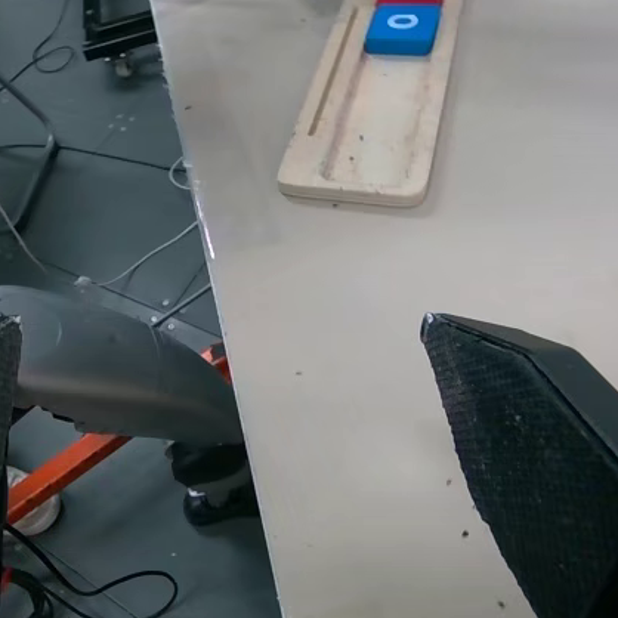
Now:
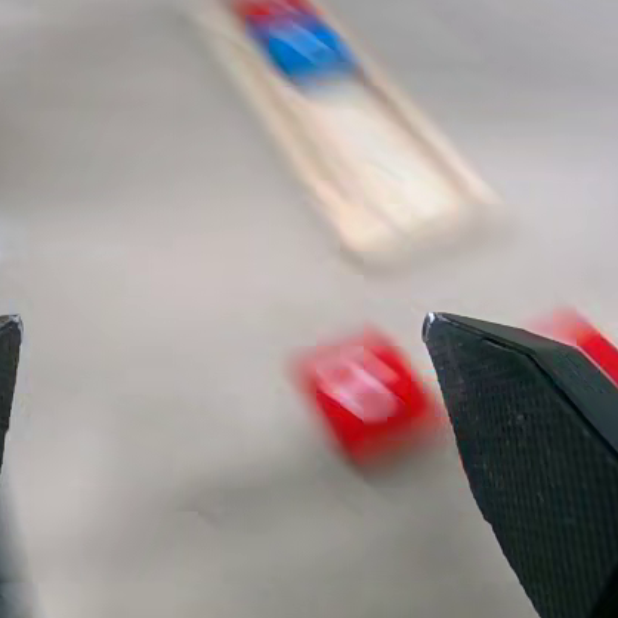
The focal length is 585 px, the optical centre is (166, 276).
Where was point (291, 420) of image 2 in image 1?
hidden
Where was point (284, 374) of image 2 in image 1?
hidden
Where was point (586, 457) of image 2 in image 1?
on the gripper
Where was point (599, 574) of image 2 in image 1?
on the gripper
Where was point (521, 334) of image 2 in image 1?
on the gripper
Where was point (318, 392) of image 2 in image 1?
hidden
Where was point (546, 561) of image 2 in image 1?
on the gripper
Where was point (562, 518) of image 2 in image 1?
on the gripper
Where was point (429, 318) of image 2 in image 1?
on the gripper
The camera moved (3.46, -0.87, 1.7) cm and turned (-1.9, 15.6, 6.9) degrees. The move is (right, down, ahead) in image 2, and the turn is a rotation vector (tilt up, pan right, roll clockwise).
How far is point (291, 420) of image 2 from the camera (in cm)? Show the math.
In image 1: hidden, so can't triangulate
Depth by eye ~ 16.8 cm
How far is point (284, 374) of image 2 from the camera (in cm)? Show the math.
In image 1: hidden, so can't triangulate
Depth by eye ~ 17.8 cm
